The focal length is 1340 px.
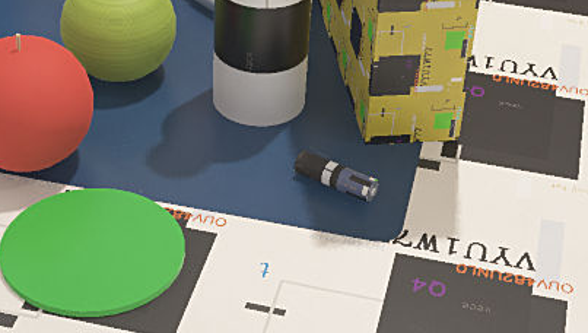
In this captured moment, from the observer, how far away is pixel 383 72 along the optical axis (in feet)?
2.626

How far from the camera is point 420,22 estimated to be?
783 mm

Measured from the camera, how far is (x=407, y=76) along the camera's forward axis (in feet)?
2.642

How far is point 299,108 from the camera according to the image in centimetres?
85.5

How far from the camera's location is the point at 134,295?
2.335 ft

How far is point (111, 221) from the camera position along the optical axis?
2.488 ft

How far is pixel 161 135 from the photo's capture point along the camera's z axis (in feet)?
2.726

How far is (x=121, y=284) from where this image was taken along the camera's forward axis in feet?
2.356

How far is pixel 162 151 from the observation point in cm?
81.8
